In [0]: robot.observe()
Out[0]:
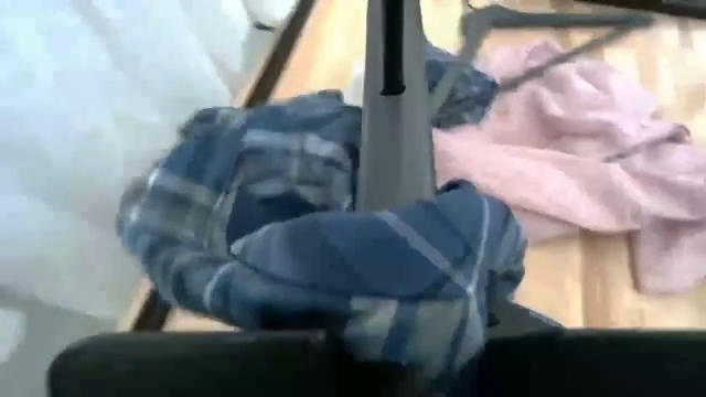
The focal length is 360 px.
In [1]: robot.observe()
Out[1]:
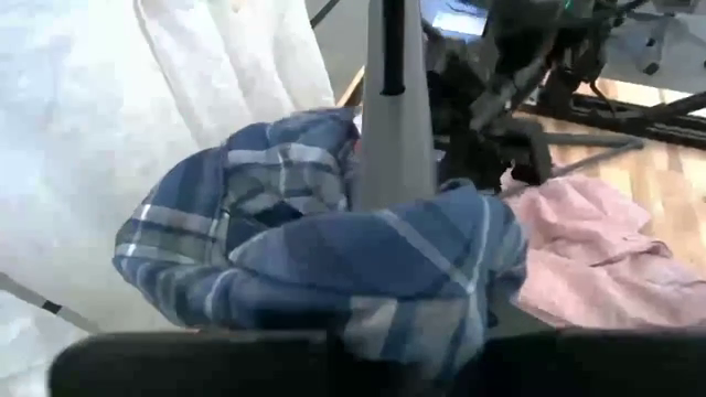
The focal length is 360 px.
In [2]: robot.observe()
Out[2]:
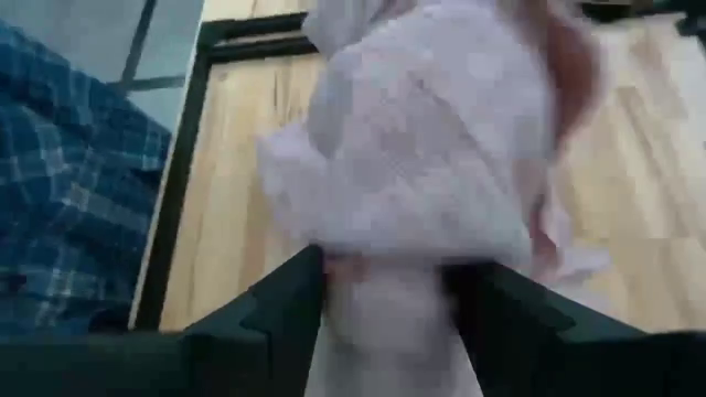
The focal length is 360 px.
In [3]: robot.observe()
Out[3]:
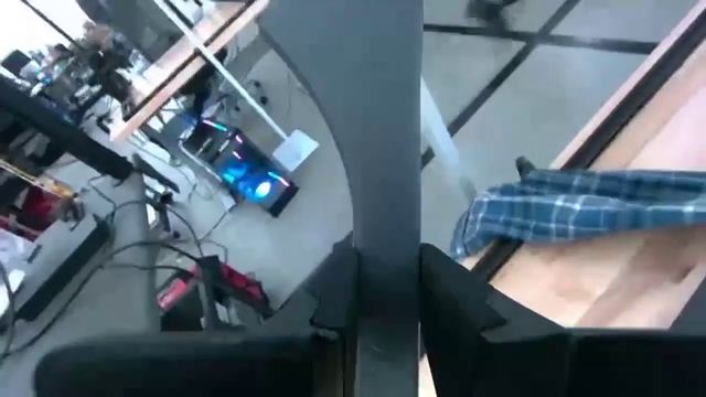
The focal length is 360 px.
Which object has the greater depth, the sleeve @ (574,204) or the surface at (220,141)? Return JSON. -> {"value": "surface at (220,141)"}
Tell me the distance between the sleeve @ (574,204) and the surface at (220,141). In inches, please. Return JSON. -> {"value_in": 71.7}
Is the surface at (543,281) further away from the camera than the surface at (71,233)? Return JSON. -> {"value": false}
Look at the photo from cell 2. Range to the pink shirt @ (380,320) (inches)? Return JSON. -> {"value_in": 3.6}
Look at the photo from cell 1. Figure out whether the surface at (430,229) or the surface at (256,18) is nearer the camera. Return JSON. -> {"value": "surface at (430,229)"}
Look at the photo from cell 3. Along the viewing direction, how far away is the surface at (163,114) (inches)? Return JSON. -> {"value_in": 89.6}
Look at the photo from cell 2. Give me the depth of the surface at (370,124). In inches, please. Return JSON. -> {"value_in": 3.7}
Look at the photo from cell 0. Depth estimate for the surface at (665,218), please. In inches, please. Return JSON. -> {"value_in": 14.0}
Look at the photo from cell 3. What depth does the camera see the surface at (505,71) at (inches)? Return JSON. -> {"value_in": 74.2}
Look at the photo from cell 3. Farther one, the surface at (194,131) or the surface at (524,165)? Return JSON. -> {"value": "surface at (194,131)"}
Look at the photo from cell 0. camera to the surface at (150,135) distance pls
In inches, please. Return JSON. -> {"value_in": 15.1}
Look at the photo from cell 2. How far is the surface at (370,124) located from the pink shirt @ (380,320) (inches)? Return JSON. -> {"value_in": 2.0}
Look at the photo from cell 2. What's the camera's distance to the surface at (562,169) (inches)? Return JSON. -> {"value_in": 17.7}
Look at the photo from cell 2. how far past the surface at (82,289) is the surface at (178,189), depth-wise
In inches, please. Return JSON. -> {"value_in": 4.7}
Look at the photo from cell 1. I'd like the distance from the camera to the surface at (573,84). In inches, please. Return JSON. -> {"value_in": 25.6}
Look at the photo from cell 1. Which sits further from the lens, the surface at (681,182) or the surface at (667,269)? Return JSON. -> {"value": "surface at (681,182)"}
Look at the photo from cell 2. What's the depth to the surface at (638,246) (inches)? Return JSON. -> {"value_in": 16.0}
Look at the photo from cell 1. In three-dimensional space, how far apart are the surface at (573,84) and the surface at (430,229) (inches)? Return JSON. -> {"value_in": 29.0}
